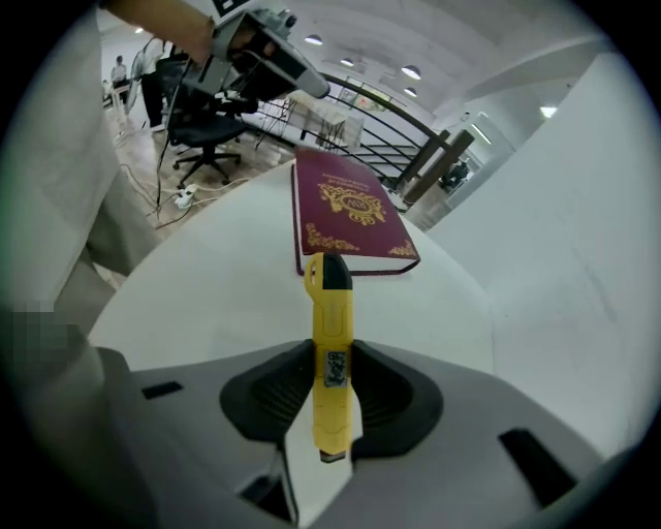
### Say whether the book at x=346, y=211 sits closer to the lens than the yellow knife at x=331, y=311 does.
no

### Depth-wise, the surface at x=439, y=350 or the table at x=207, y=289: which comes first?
the table at x=207, y=289

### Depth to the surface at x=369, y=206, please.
201 mm

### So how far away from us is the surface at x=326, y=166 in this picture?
215 mm

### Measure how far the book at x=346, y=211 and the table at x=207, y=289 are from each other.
167 mm

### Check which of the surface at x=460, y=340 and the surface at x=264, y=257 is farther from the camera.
the surface at x=460, y=340

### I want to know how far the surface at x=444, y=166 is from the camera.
1408 mm

